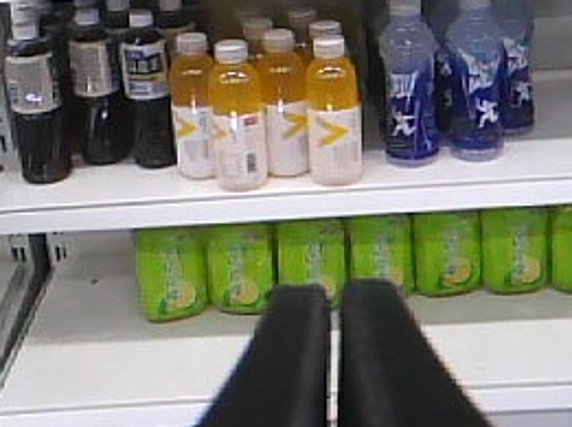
pixel <307, 141> z distance from camera: 135 centimeters
distance camera to pixel <527, 31>: 140 centimeters
d(pixel <513, 281>, pixel <527, 31>): 37 centimeters
spatial distance pixel <318, 60> to pixel <12, 134>: 52 centimeters
depth of pixel <185, 331>: 157 centimeters
which farther pixel <336, 58> vs pixel <12, 134>: Pixel <12, 134>
pixel <318, 60> observed depth: 131 centimeters
pixel <513, 281> depth: 156 centimeters
